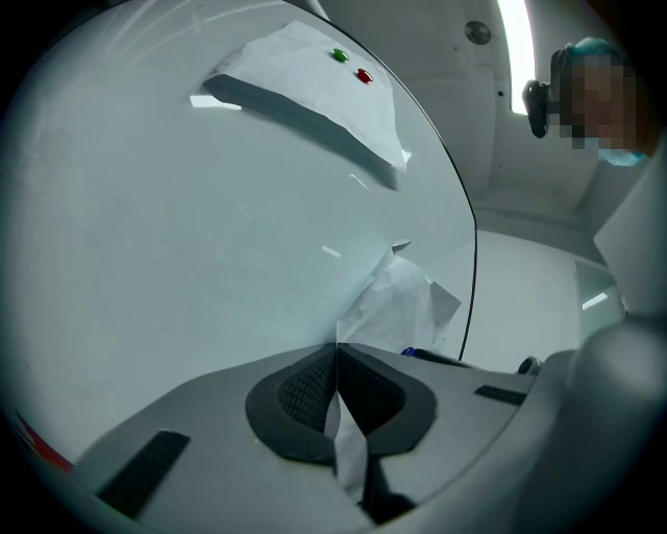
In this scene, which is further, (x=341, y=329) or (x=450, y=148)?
(x=450, y=148)

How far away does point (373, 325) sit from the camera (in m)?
0.130

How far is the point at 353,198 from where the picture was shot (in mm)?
119

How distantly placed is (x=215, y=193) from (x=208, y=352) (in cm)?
8.2

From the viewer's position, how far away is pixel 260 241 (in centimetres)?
8.0

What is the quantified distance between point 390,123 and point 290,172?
0.596ft

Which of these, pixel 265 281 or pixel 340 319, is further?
pixel 340 319

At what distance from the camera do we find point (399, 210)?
0.156 m

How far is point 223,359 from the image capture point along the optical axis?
6.4cm

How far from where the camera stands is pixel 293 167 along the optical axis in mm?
92

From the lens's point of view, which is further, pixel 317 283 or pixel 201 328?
pixel 317 283

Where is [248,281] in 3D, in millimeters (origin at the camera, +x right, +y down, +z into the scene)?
(-45, 8, 76)

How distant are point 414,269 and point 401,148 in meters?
0.166

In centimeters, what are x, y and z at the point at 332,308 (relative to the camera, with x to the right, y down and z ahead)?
(-0.1, 2.8, 10.4)

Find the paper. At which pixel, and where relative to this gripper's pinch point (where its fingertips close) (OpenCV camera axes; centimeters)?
(400, 304), offset (5.6, -1.7, 3.5)

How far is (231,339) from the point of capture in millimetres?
68

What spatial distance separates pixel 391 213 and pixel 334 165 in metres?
0.072

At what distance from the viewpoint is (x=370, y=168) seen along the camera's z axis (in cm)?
13.4
